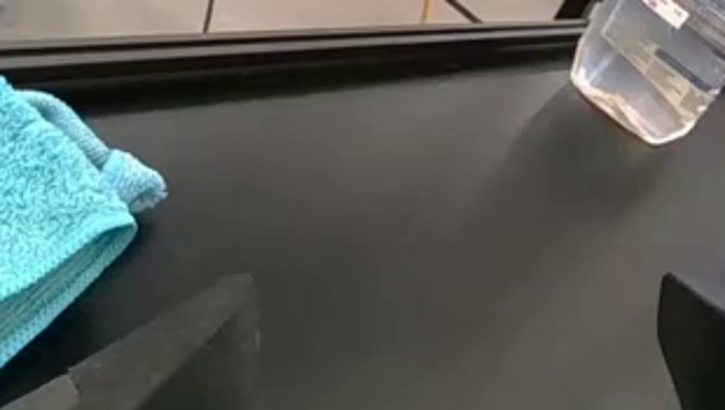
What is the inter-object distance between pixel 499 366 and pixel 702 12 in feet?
1.019

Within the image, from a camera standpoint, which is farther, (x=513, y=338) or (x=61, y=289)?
(x=513, y=338)

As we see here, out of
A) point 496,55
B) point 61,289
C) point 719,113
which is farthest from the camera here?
point 719,113

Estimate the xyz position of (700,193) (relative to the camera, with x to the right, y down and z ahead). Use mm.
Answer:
(230, -8, 506)

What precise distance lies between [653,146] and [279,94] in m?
0.286

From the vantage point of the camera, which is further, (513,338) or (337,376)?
(513,338)

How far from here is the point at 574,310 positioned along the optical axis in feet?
1.162

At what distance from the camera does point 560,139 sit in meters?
0.490

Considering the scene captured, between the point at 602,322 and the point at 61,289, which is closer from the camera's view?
the point at 61,289

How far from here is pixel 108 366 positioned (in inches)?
3.04

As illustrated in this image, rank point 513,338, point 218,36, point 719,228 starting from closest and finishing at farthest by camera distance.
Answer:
1. point 513,338
2. point 218,36
3. point 719,228

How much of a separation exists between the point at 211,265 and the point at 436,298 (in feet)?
0.315

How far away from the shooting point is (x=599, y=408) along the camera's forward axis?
31.0 centimetres

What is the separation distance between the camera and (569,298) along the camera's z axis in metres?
0.359

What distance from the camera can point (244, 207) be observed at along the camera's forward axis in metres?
0.325

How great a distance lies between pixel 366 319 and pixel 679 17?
1.084ft

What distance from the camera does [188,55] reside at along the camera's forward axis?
0.376 metres

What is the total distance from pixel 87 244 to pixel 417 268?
14.7cm

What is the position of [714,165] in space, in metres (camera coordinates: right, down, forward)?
(0.261, -0.029, 0.551)

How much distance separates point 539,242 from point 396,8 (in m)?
2.501

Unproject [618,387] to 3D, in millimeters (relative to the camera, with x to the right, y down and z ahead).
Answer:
(110, 78, 323)

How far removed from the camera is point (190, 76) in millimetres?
381

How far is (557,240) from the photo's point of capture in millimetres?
396
